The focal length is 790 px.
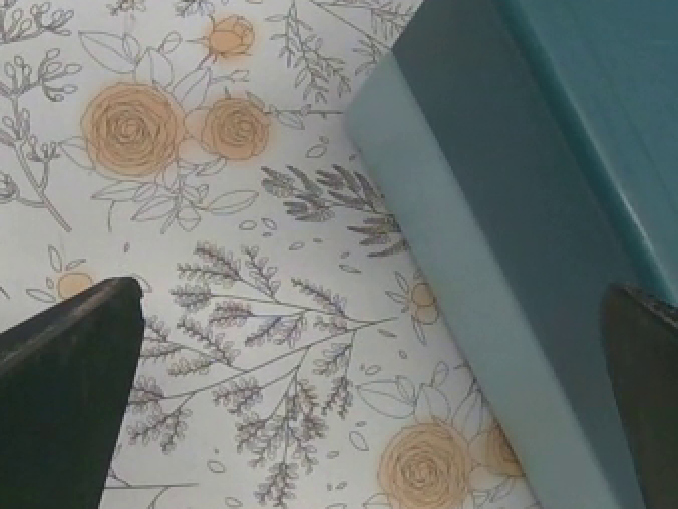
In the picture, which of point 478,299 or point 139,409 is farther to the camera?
point 139,409

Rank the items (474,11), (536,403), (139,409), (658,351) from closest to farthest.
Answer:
(658,351), (474,11), (536,403), (139,409)

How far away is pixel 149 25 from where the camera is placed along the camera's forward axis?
32.1cm

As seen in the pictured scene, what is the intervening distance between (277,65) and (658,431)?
246 millimetres

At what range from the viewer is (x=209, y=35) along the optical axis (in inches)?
12.81

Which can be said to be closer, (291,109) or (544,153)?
(544,153)

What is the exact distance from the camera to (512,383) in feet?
0.941

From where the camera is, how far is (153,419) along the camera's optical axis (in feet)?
1.010

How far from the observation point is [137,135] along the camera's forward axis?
1.038ft

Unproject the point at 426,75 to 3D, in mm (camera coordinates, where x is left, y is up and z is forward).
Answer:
(-26, 53, 228)

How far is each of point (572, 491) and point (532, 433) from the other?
0.95 inches

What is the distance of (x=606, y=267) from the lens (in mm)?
186

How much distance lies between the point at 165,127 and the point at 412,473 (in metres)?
0.172

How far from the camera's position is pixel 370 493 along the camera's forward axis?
0.320 metres

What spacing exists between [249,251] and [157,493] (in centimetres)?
9.8

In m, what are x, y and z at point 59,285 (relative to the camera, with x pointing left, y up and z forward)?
(0.106, -0.011, 0.306)

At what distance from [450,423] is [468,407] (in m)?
0.010

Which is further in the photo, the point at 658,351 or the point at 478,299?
the point at 478,299

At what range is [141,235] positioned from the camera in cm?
31.3

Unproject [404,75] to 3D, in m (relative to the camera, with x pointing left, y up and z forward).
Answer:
(-0.021, 0.056, 0.243)

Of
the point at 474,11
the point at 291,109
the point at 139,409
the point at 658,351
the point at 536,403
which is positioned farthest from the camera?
the point at 291,109

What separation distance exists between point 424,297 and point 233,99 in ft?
0.375

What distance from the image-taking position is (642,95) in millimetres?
180
